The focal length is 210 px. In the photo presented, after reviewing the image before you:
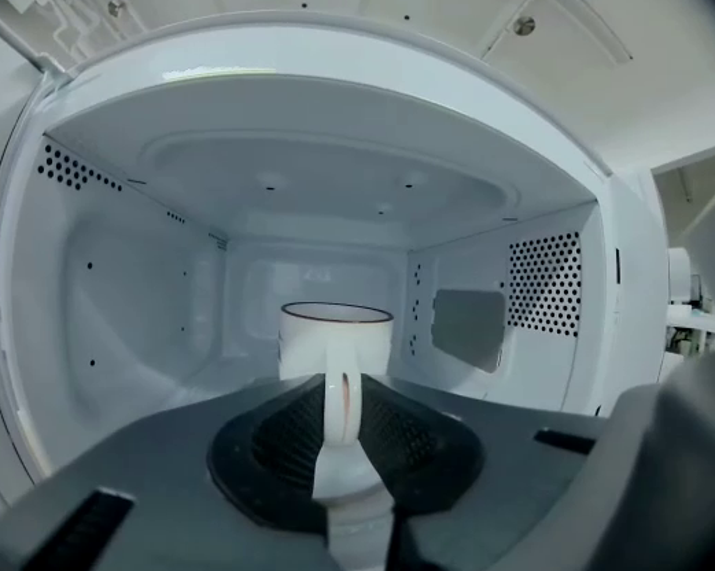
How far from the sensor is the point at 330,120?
60 mm

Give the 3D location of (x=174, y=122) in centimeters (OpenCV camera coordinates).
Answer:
(-8.7, -7.9, 6.1)

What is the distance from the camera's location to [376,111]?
0.055m

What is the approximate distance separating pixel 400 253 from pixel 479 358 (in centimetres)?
19.3

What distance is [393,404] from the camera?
77 millimetres

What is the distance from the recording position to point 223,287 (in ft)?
0.856

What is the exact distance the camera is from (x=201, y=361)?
20.8cm

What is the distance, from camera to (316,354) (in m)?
0.112

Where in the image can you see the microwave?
[110, 284]

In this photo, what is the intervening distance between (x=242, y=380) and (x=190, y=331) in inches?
3.44

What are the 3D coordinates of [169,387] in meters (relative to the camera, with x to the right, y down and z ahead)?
(-0.173, 0.099, 0.139)

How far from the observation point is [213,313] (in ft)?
0.792

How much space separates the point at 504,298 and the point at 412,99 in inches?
6.37

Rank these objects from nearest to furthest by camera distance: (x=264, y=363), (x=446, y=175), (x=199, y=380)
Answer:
(x=446, y=175) < (x=199, y=380) < (x=264, y=363)

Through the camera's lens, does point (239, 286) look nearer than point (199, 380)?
No

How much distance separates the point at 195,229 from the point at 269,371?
19.5cm

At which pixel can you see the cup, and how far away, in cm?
(334, 338), 11.4 cm

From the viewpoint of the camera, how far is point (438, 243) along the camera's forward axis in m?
0.248

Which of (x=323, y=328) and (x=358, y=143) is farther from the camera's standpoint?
(x=323, y=328)
